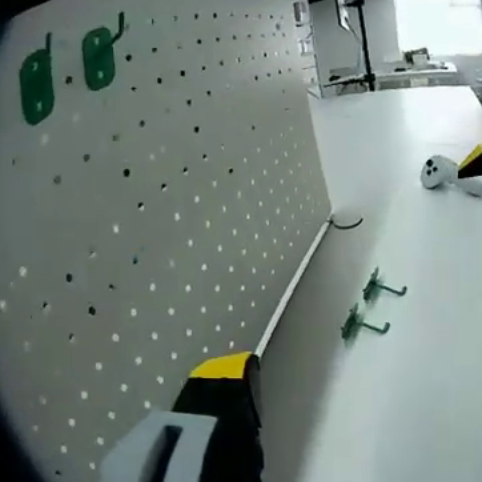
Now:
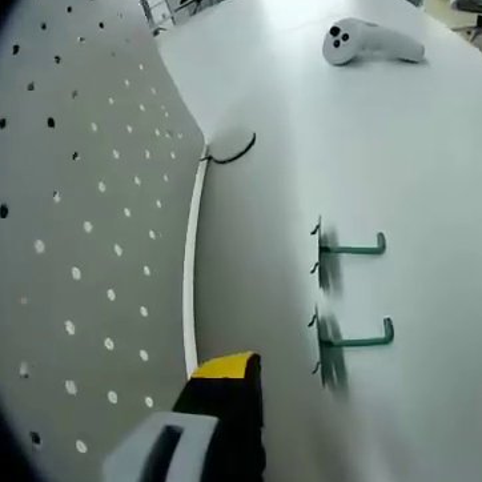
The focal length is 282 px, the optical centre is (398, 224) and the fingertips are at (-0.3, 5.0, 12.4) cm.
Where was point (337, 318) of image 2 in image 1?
[365, 315]
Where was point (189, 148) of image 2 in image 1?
[316, 205]
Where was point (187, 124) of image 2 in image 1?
[319, 184]
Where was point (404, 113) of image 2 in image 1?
[452, 230]
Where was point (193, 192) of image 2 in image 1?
[315, 237]
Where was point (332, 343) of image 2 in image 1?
[356, 322]
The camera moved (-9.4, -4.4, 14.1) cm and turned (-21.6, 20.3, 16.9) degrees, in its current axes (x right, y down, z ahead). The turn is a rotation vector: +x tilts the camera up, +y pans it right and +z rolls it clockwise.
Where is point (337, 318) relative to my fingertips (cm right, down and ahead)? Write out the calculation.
In image 1: (365, 315)
Lens distortion: small
With the camera's turn undone = (365, 315) rotated by (21.6, -20.3, -16.9) degrees = (275, 231)
Parallax in y = 231 − 318 = -87 px
Pixels from centre = 231 − 224 = 7 px
Depth = (focal length × move down − pixels from centre × move ahead) / parallax = (282 × (-4.4) − 7 × 14.1) / (-87) = (-1240.8 − 98.7) / (-87) = -1339.5 / (-87) = 15.4 cm
Right of the camera ≈ -3.5 cm
Down from the camera ≈ 5.5 cm
From the fingertips = (right, down, depth) − fingertips = (-3.5, 5.5, 15.4) − (-0.3, 5.0, 12.4) = (-3.2, 0.5, 3.0) cm
Would closing now pinch that exact spot? no
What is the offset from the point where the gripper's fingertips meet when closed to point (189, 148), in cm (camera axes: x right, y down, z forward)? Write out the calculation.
In image 1: (316, 205)
Lens distortion: too large to triangulate
Estimated depth ≈ 19.9 cm
Right of the camera ≈ -19.1 cm
Down from the camera ≈ -6.9 cm
From the fingertips = (right, down, depth) − fingertips = (-19.1, -6.9, 19.9) − (-0.3, 5.0, 12.4) = (-18.8, -11.9, 7.5) cm
Would closing now pinch that exact spot? no
